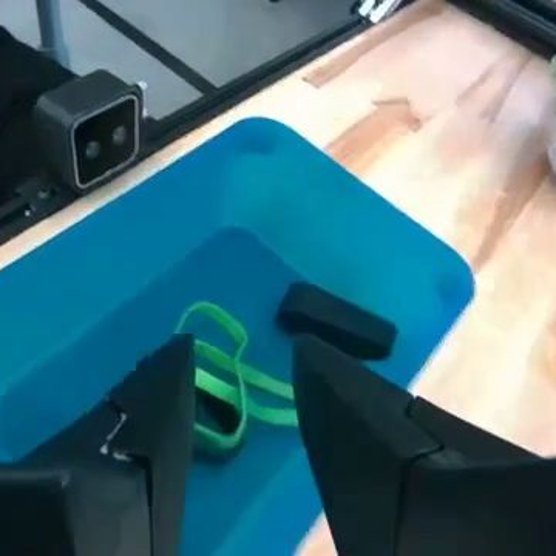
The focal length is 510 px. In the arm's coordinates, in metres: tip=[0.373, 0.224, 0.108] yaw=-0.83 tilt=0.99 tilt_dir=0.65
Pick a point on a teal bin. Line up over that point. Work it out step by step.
Teal bin: at (25, 334)
Spot straight below the gripper: (193, 491)
Offset right in the picture ≈ -0.073 m
Offset up in the picture ≈ 0.051 m
Picture right, in the arm's axes = (cos(yaw), sin(yaw)) = (cos(-0.83), sin(-0.83)) = (0.675, -0.738)
Picture up, in the arm's axes = (-sin(yaw), cos(yaw)) = (0.738, 0.675)
Move = offset right × picture right + offset up × picture up = -0.073 × (0.675, -0.738) + 0.051 × (0.738, 0.675) = (-0.012, 0.088) m
Goal = tip + move = (0.373, 0.224) + (-0.012, 0.088) = (0.361, 0.312) m
Distance to move = √((-0.012)² + 0.088²) = 0.089 m
Lined up before the move (within 0.02 m)? 0.089 ≥ 0.02, so no
